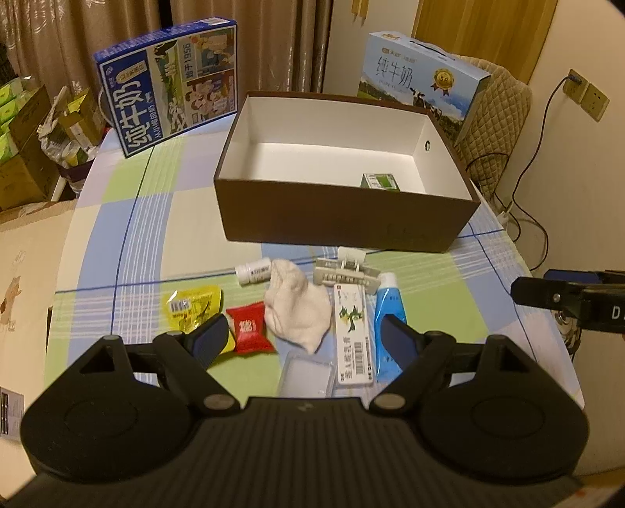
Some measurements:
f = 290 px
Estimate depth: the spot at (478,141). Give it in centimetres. About 78.2 centimetres.
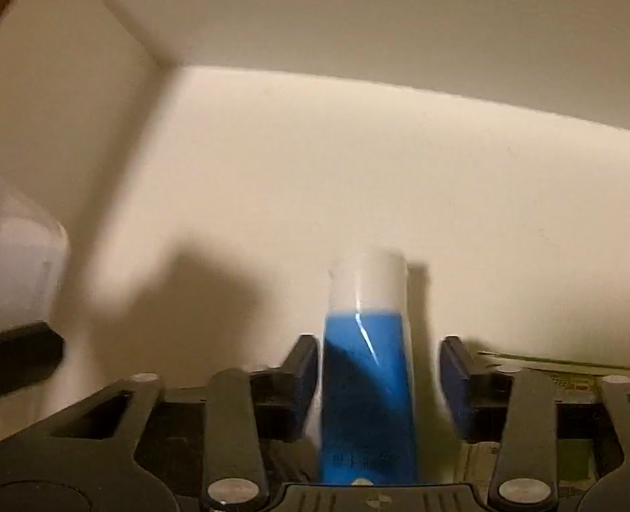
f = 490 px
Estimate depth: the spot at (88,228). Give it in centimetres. About 24.9 centimetres.
